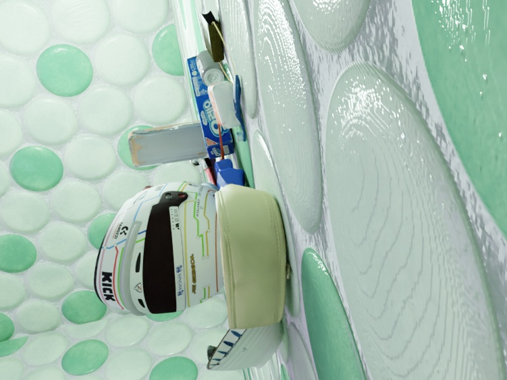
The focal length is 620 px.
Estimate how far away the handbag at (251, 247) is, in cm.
90.0
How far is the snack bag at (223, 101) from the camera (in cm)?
105.9
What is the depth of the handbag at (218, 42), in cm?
103.8
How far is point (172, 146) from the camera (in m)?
1.33
